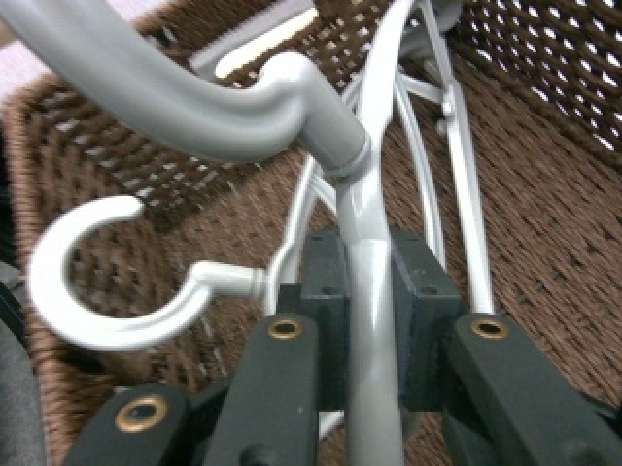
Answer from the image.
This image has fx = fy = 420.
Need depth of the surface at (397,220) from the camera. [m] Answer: It's 0.24 m away.
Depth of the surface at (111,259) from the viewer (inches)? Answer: Maybe 8 in.
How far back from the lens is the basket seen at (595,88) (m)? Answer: Roughly 0.21 m from the viewpoint.
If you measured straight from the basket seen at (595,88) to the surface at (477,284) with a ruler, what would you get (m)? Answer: Straight line: 0.12 m.
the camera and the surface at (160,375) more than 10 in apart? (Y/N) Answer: N
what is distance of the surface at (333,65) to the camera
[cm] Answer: Looks like 28 cm.
